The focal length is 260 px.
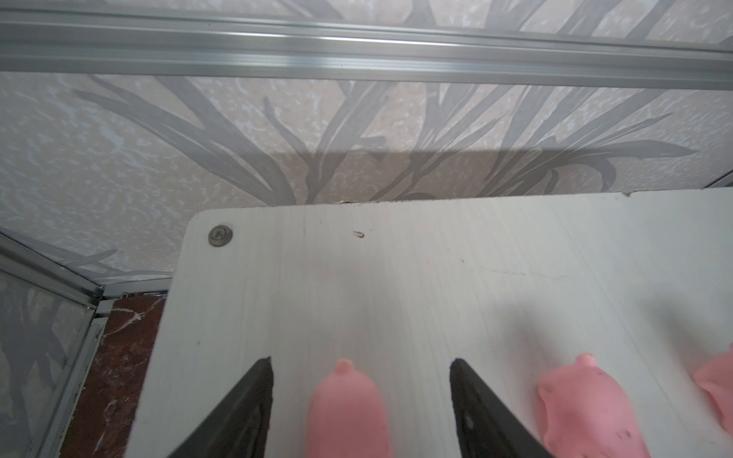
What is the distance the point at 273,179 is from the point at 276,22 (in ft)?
0.58

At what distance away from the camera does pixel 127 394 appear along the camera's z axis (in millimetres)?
384

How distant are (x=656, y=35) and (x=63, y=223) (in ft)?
2.39

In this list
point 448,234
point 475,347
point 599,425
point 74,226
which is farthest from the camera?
point 74,226

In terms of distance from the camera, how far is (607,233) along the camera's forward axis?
6.93 inches

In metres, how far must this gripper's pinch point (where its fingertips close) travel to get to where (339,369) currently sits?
0.03

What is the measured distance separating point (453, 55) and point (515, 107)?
133 mm

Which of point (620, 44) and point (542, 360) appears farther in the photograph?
point (620, 44)

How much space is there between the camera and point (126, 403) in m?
0.38

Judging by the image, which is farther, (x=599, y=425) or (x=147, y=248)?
(x=147, y=248)

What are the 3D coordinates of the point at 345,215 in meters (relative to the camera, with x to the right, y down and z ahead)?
(-0.012, -0.007, 0.161)

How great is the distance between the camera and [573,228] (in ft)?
0.57

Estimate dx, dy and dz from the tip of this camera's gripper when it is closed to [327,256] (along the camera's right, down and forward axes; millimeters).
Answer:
(-21, -36, 51)

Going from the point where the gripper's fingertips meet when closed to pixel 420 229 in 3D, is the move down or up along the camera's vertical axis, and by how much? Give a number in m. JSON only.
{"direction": "up", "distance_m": 0.050}

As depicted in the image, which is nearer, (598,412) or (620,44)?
(598,412)

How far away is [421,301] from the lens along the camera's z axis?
0.14 metres

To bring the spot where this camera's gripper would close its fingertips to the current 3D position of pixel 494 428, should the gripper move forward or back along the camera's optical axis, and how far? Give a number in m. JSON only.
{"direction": "back", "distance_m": 0.031}

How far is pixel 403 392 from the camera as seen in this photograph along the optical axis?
0.12 m

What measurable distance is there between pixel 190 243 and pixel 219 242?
0.050ft

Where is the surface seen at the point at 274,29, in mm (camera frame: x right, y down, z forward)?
(-69, -142, 196)

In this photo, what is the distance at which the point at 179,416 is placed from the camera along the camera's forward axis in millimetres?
102

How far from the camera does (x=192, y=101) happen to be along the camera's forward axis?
0.25 meters

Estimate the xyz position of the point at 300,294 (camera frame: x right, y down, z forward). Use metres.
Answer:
(-0.033, 0.032, 0.133)

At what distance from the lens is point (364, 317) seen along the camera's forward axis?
13.0 cm

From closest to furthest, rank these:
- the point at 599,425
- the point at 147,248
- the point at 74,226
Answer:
the point at 599,425 < the point at 74,226 < the point at 147,248

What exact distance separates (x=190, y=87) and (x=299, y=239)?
199 mm
